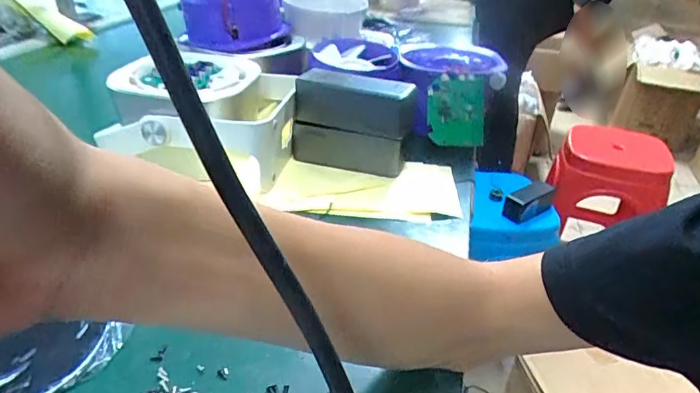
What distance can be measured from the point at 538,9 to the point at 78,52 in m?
1.160

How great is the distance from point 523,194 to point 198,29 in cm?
80.0

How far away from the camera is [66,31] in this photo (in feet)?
3.061

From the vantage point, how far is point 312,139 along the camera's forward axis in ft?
1.857

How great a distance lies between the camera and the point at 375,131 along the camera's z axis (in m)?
0.531

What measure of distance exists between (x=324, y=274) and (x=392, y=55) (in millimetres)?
532

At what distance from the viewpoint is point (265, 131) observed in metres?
0.493

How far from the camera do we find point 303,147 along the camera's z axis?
0.576 meters

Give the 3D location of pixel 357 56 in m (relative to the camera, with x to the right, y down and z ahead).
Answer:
(0.011, -0.199, 0.687)

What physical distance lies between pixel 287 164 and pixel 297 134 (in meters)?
0.039

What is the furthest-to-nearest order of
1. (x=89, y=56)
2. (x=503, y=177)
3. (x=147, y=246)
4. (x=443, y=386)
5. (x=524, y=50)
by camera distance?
(x=524, y=50)
(x=503, y=177)
(x=89, y=56)
(x=443, y=386)
(x=147, y=246)

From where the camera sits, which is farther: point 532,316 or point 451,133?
point 451,133

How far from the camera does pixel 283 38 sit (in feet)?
2.389

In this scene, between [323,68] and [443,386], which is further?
[323,68]

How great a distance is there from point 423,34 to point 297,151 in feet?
2.663

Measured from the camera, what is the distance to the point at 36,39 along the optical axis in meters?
0.856

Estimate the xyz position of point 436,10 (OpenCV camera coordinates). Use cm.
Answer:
(25.2, -54.7, 142.4)

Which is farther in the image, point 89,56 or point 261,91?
point 89,56

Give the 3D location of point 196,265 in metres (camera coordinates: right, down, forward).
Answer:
(-0.049, 0.022, 0.156)

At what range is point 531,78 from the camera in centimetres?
211.3

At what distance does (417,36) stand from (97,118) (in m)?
0.782

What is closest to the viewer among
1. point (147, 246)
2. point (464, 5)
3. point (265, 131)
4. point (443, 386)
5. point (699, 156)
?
point (147, 246)

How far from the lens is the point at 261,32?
685 mm
